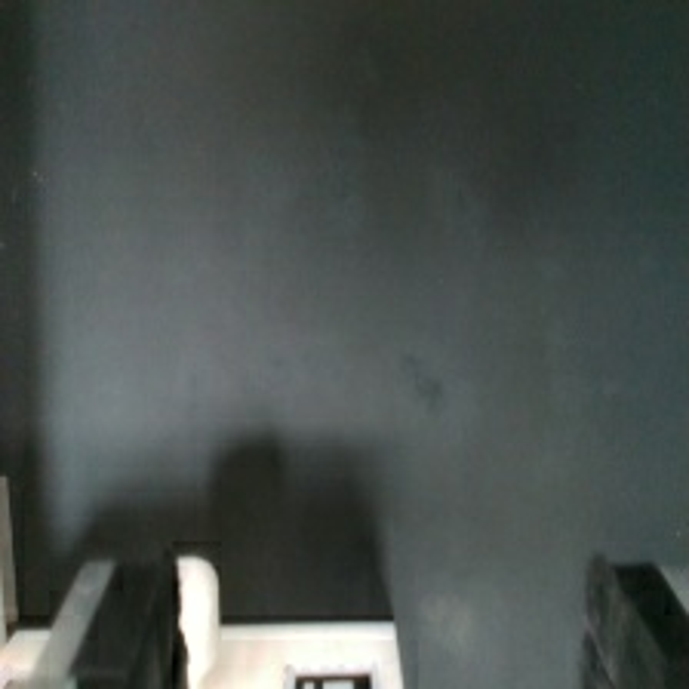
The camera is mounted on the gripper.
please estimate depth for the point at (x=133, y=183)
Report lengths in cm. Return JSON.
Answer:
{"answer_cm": 13.4}
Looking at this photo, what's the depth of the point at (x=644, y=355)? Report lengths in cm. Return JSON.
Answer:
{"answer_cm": 13.9}
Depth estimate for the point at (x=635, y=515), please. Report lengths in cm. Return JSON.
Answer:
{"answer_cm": 14.3}
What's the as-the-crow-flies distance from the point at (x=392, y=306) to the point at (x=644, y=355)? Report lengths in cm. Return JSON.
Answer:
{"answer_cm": 7.2}
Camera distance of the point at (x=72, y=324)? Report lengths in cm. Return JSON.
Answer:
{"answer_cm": 13.7}
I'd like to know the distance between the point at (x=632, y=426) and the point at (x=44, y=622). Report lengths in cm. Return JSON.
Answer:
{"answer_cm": 17.6}
